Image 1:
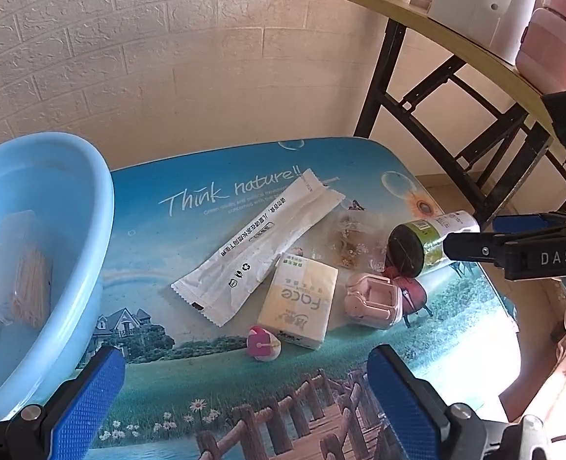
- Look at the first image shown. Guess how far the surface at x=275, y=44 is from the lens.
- 0.581 metres
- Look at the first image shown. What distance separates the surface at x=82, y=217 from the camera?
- 0.203 metres
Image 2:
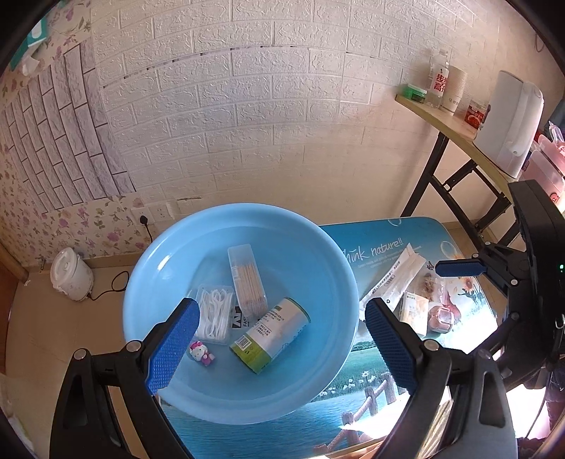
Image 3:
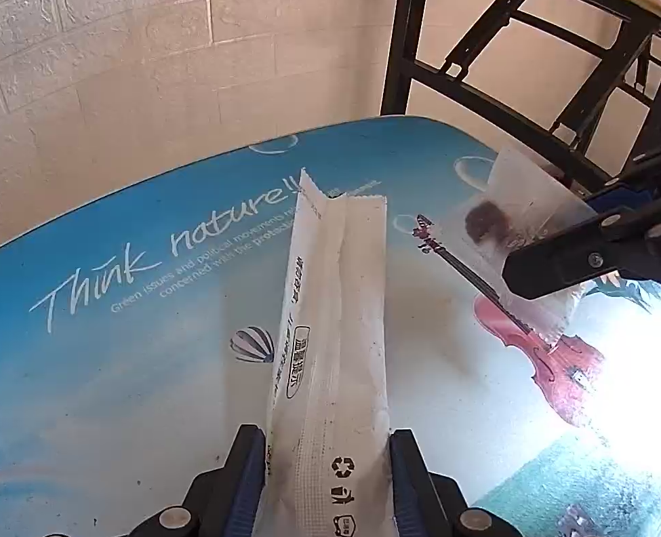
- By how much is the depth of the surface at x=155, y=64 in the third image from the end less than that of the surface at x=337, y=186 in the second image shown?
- 0.257 metres
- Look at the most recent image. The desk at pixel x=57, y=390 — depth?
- 0.130 metres
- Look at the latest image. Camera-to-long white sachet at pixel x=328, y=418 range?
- 0.117 metres
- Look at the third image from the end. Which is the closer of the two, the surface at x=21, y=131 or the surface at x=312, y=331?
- The surface at x=312, y=331
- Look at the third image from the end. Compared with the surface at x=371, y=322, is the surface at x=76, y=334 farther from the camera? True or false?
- False
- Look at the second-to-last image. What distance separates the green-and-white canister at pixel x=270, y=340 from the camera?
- 0.217 metres
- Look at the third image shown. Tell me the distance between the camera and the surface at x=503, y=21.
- 0.470 metres
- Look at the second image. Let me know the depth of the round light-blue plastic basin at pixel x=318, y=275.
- 0.257 metres
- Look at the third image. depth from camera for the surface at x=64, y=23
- 0.371 metres
